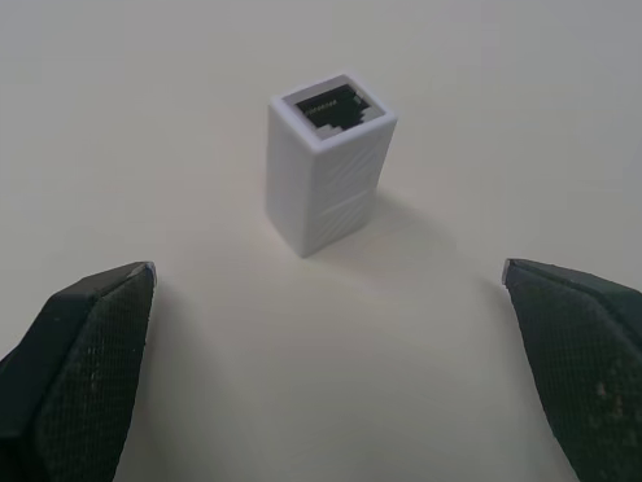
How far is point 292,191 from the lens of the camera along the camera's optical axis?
0.10 metres

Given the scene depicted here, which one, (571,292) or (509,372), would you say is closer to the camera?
(571,292)

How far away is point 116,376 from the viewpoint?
0.08m

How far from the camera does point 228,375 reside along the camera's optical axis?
0.10 m

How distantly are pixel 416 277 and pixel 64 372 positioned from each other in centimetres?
7.5

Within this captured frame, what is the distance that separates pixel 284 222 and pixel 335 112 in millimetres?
27

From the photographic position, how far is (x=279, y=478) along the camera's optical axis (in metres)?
0.09

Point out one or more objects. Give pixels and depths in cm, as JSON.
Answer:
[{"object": "white coupler", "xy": [331, 166], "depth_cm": 9.2}]

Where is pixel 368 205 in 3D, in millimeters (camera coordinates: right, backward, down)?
(10, -112, -8)

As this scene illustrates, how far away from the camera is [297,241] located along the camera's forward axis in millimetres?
111

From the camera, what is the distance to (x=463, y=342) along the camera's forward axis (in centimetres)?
10.6

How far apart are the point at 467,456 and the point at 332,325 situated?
34mm

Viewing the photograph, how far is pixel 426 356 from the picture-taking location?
10.5cm

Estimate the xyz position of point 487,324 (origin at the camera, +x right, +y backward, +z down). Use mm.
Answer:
(34, -109, 17)

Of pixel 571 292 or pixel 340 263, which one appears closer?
pixel 571 292

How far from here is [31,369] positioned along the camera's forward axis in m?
0.06

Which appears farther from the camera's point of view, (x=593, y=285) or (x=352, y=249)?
(x=352, y=249)

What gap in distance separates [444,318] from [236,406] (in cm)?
4.6
